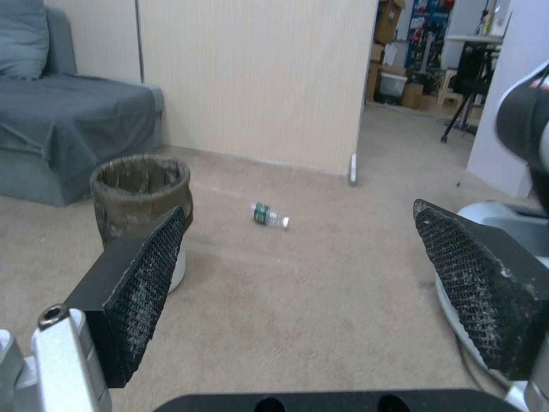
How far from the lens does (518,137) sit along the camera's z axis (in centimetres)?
52.3

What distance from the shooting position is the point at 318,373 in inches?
26.36

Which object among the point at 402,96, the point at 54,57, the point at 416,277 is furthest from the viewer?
the point at 402,96

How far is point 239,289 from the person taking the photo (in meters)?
0.87

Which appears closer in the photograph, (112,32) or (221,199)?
(221,199)

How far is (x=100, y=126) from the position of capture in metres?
1.19

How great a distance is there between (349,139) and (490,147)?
2.946ft

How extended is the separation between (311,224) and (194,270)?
0.53 m

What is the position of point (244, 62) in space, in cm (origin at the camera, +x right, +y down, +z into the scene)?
(-18.7, -62.9, 161.0)

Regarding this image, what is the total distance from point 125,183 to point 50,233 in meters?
0.40

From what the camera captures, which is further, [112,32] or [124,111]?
[112,32]

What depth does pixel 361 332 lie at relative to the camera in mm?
779

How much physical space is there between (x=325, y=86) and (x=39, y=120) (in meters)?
1.32

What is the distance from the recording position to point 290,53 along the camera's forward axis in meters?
1.56

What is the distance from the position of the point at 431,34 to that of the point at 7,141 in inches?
264.64

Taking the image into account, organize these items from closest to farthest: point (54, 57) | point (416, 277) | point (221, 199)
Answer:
point (416, 277) < point (221, 199) < point (54, 57)

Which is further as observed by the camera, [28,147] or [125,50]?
[125,50]

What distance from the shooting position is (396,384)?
659 mm

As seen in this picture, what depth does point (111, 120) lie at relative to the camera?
1.26 metres

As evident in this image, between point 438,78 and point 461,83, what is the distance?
109.15 inches

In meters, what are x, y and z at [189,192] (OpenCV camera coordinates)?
(-0.255, -0.030, 0.807)

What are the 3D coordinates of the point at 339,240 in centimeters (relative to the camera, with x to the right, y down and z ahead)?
(25.9, 10.3, 114.0)

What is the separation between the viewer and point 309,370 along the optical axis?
2.205ft
